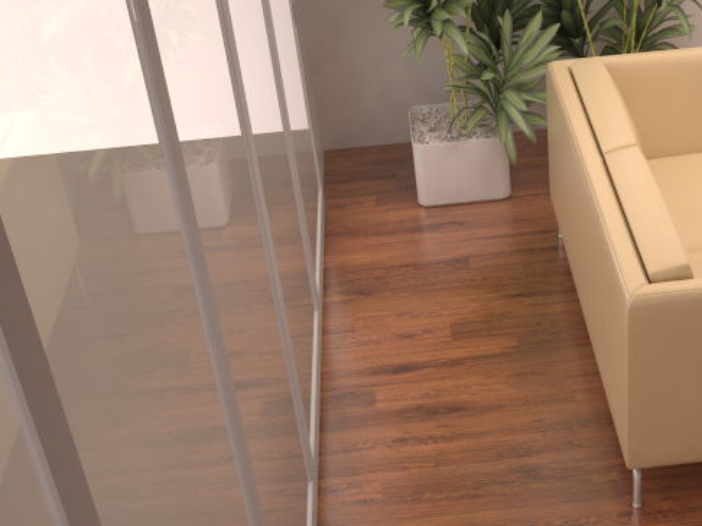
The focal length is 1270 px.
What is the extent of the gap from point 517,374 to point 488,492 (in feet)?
2.15

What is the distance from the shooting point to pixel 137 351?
1954 millimetres

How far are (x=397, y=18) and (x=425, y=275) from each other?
3.45 ft

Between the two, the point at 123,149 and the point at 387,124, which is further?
the point at 387,124

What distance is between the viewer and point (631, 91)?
198 inches

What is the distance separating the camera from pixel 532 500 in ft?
13.3

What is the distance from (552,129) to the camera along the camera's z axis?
16.6 feet

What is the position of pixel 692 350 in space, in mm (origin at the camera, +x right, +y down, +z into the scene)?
(992, 251, 3629)

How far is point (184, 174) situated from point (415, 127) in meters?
3.49

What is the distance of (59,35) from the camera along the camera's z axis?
5.74 feet

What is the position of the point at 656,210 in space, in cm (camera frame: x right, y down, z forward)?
(94, -16, 388)

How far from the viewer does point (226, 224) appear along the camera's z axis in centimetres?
296

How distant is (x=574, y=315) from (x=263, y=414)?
6.74 ft

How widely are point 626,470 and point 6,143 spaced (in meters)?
3.04

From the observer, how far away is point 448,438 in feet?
14.3

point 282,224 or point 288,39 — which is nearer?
point 282,224

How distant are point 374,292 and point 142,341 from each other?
3.29 m

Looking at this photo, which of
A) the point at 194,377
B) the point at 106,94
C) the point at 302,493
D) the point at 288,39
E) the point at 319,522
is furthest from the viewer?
the point at 288,39

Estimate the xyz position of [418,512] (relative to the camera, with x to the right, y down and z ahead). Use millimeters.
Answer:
(213, 802, 4064)

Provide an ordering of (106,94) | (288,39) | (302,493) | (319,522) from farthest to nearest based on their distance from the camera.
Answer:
(288,39) > (319,522) > (302,493) > (106,94)

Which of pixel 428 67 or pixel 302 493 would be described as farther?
pixel 428 67

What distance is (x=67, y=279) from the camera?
5.35 ft

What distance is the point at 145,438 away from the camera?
193 centimetres
